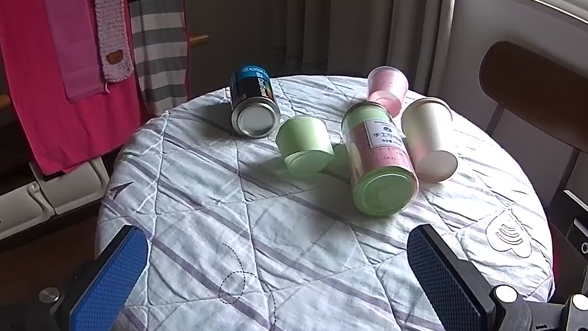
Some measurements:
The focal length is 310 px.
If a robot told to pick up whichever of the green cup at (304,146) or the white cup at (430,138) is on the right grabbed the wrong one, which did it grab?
the green cup
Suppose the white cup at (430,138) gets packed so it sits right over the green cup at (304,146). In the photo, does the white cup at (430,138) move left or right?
left
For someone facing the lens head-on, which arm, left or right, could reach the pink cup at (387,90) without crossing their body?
left
